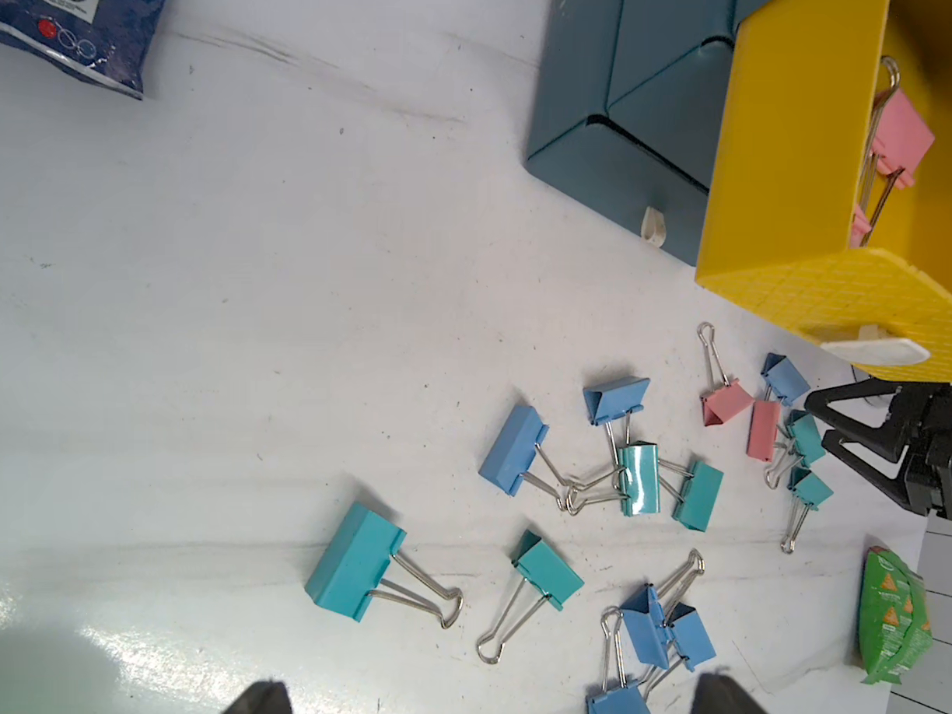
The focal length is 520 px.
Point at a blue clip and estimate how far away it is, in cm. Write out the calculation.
Location: (614, 401)
Edges: (587, 408), (644, 392)
Size in pixels = √((644 - 587)² + (408 - 392)²) = 59 px
Actual size ≈ 4.6 cm
Depth = focal length · actual size / size in pixels = 520 · 4.6 / 59 = 40.5 cm
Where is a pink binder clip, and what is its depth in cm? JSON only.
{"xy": [723, 404], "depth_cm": 46.0}
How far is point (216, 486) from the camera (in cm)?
26.0
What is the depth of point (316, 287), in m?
0.284
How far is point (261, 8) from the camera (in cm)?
26.7
